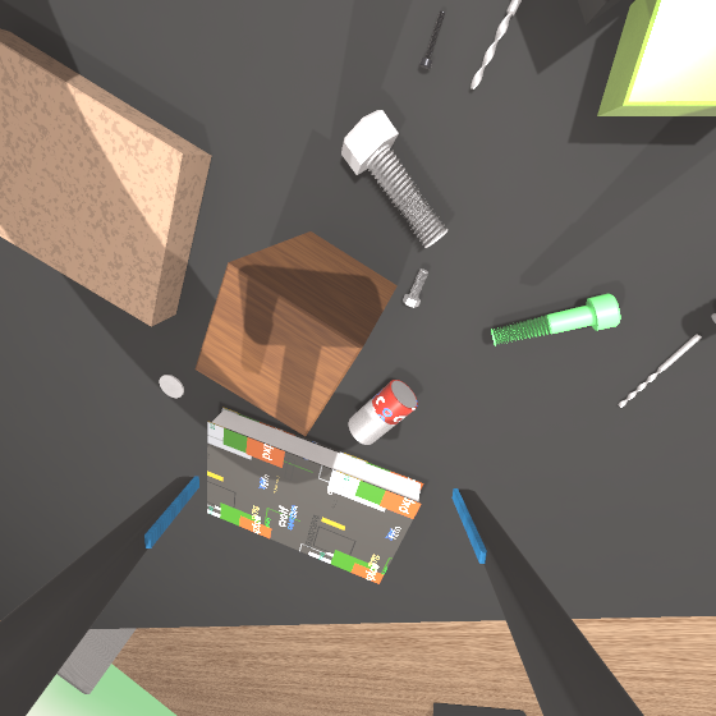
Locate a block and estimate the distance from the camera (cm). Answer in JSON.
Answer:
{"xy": [292, 326], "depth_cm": 14.6}

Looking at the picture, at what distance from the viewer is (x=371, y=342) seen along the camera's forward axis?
0.246 meters

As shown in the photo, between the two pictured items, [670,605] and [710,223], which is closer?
[710,223]

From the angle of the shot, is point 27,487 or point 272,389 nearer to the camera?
point 272,389

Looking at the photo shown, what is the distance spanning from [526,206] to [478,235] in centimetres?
2.7

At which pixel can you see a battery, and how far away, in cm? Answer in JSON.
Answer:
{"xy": [382, 412], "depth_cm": 24.1}

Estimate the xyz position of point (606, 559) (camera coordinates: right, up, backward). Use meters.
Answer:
(0.205, -0.166, -0.283)

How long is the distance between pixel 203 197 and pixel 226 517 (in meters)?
0.303

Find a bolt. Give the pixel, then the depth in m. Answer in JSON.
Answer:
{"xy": [416, 289], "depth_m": 0.213}

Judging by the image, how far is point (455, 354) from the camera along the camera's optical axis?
234 mm

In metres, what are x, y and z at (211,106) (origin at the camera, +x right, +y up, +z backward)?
(-0.086, 0.147, -0.202)

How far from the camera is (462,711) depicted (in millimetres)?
1924

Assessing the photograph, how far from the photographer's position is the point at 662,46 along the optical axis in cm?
12.5

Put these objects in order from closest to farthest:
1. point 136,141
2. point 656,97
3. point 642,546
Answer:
point 656,97, point 136,141, point 642,546

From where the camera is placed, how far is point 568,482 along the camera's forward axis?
10.17 inches

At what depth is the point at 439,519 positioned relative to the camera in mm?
312

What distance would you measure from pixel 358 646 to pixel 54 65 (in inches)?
99.03

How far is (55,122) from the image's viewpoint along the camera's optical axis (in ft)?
0.660

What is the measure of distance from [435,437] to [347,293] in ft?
0.494

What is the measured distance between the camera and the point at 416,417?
0.266 meters
